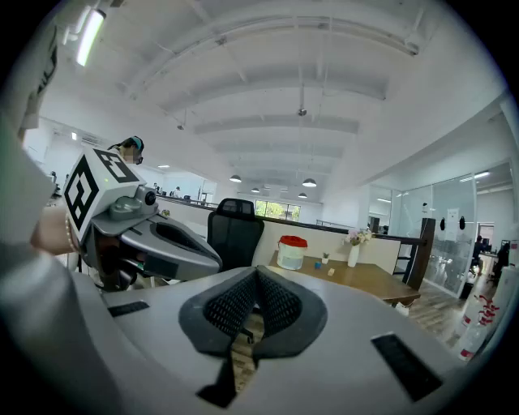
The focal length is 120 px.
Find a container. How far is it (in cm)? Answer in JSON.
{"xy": [292, 252], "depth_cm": 72.4}
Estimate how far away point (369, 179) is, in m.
2.301
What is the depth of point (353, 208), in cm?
322.4
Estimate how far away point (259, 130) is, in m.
3.556
